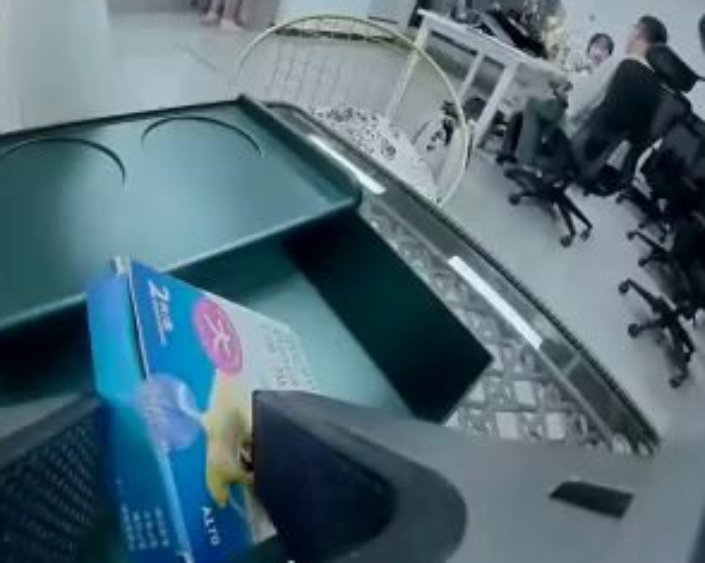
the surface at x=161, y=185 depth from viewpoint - 17 centimetres
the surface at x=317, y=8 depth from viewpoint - 337 centimetres
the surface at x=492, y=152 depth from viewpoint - 286 centimetres
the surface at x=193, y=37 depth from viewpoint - 248 centimetres
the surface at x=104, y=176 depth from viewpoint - 16 centimetres
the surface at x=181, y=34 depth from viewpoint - 245 centimetres
